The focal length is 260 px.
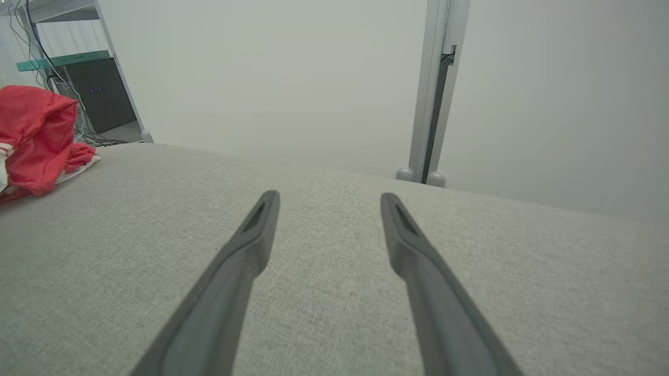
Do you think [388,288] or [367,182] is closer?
[388,288]

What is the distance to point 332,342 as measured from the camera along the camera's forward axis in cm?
14.4

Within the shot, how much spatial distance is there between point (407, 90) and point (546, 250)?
40.0 cm

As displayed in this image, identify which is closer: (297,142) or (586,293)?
(586,293)

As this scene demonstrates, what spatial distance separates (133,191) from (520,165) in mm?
646

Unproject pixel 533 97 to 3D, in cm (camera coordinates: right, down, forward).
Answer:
(35.2, -15.3, 44.1)

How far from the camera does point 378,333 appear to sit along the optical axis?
14.8 centimetres

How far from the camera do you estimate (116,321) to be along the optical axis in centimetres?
15.8

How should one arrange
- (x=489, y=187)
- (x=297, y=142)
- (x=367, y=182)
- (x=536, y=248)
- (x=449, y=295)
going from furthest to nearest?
(x=297, y=142) → (x=489, y=187) → (x=367, y=182) → (x=536, y=248) → (x=449, y=295)

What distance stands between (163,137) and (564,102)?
1143mm

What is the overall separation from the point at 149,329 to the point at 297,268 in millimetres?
99

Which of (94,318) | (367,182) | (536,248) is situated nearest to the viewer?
(94,318)

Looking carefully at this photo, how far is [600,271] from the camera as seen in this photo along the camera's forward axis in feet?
0.60

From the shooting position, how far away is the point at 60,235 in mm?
236

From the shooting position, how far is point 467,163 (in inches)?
21.36

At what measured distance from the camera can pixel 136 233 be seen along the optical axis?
0.766ft

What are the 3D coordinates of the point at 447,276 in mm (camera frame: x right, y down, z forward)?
(31, 25, 70)

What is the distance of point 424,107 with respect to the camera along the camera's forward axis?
525 millimetres

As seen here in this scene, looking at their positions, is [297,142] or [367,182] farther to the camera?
[297,142]

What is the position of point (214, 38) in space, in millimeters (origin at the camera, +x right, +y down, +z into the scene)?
(-303, -372, 642)

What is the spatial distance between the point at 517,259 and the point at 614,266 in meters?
0.08

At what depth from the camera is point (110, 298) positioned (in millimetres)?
173

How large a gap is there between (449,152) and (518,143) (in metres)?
0.12
